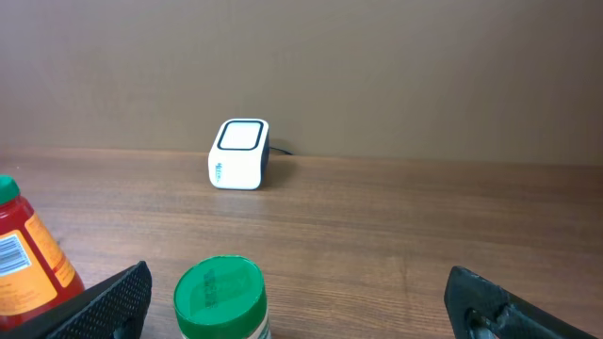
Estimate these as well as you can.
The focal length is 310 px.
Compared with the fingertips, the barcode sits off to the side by 220 mm left.
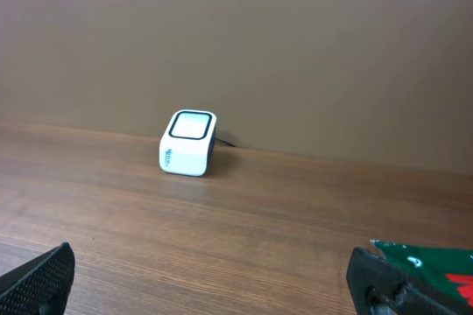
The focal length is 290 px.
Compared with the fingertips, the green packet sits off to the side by 283 mm right.
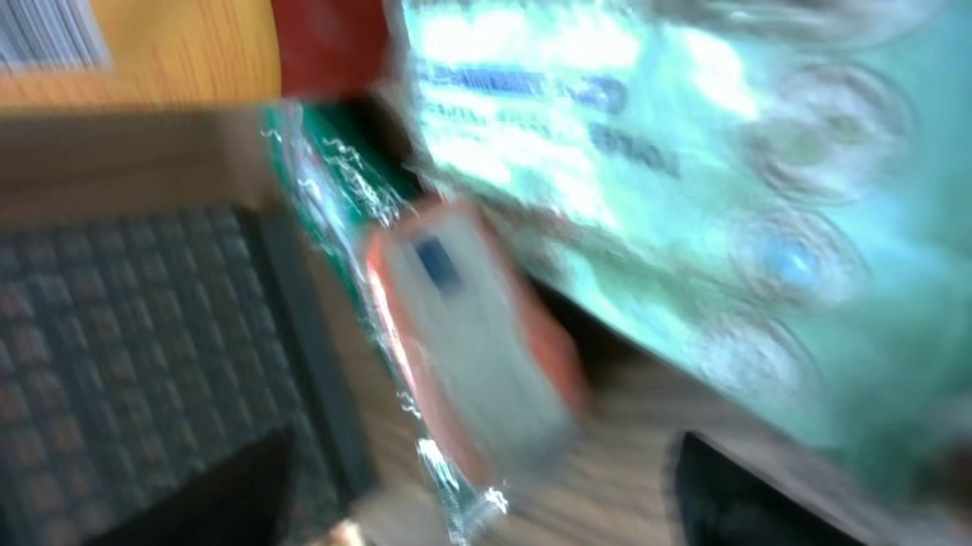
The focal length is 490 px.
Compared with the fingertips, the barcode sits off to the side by 97 mm left.
